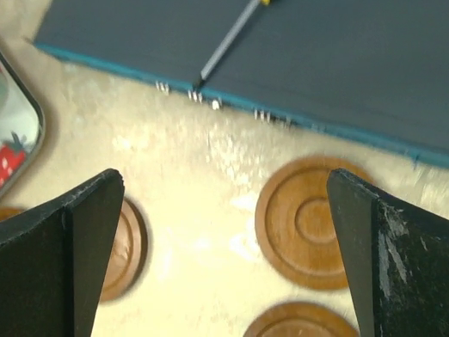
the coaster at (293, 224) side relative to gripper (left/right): right
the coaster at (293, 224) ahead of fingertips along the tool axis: 5.7 cm
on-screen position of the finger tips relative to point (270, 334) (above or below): above
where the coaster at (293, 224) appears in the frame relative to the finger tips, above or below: below
